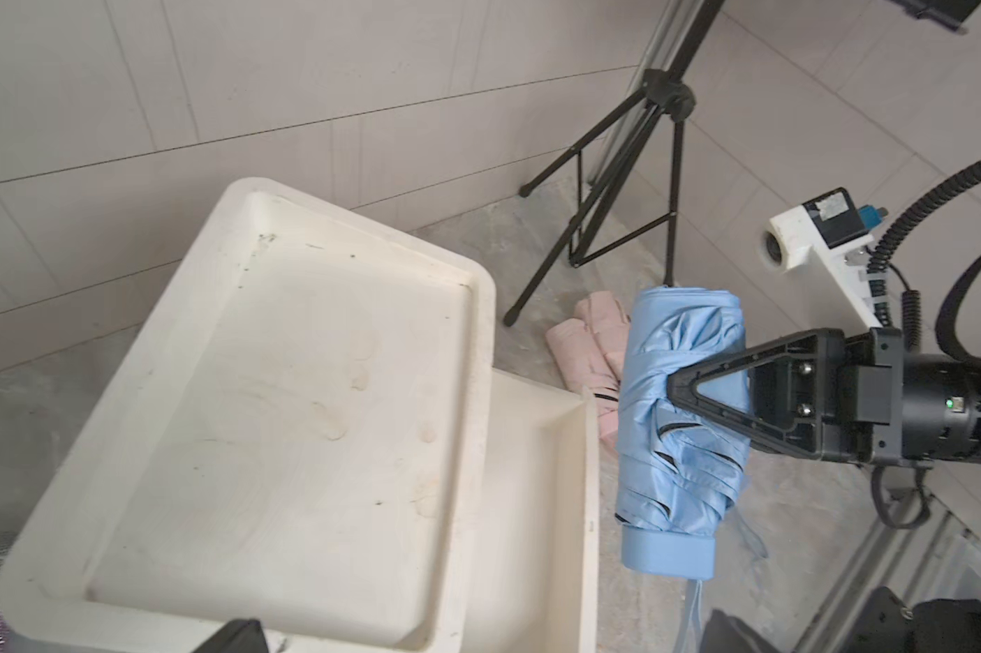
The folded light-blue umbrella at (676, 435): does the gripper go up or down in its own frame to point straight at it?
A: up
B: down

B: down

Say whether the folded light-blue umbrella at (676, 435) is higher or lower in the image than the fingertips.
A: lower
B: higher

B: higher

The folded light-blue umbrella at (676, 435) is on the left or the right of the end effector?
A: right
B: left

A: right

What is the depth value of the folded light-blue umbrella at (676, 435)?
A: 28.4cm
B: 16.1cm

A: 28.4cm

